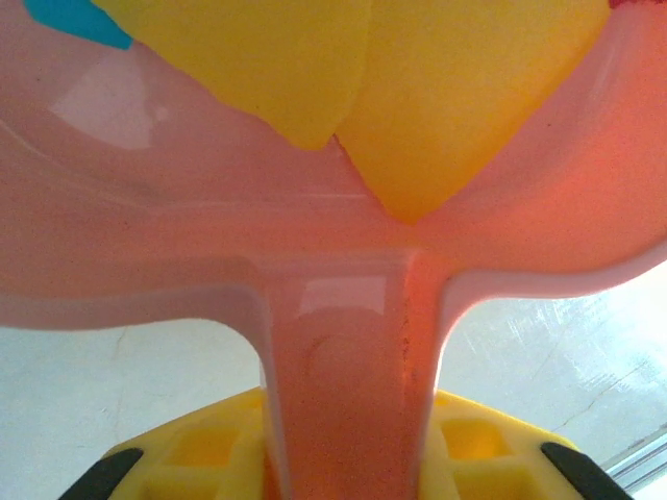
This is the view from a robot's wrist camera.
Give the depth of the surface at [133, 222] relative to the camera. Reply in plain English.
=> The surface at [133, 222] is at a depth of 3.0 inches.
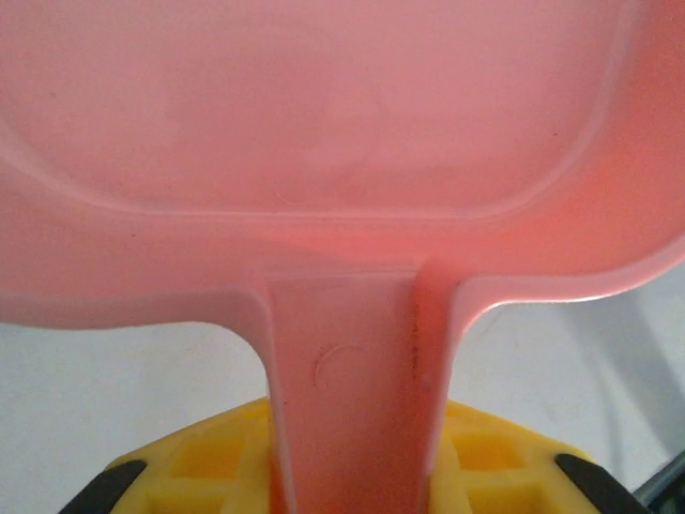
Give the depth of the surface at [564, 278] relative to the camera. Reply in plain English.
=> The surface at [564, 278] is at a depth of 2.5 inches.
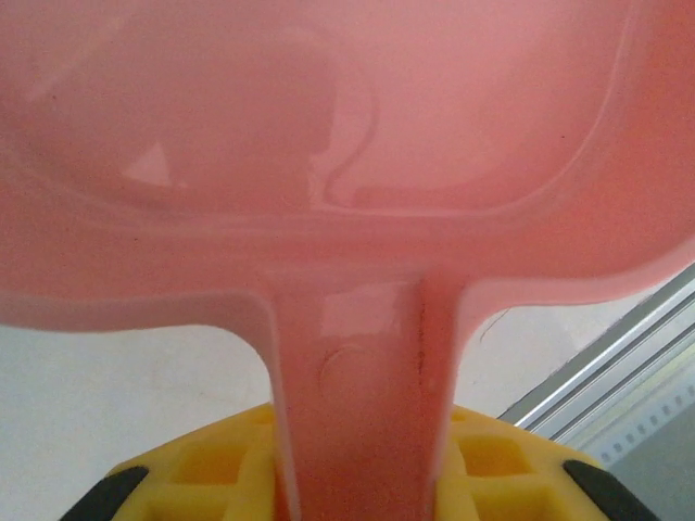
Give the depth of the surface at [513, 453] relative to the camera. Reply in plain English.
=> The surface at [513, 453] is at a depth of 2.6 inches.
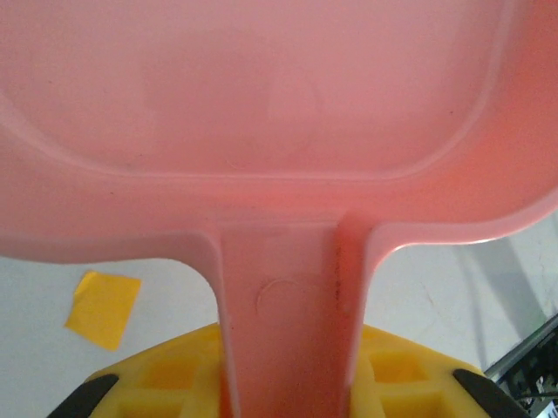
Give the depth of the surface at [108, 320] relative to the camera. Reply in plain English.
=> The surface at [108, 320] is at a depth of 11.1 inches.
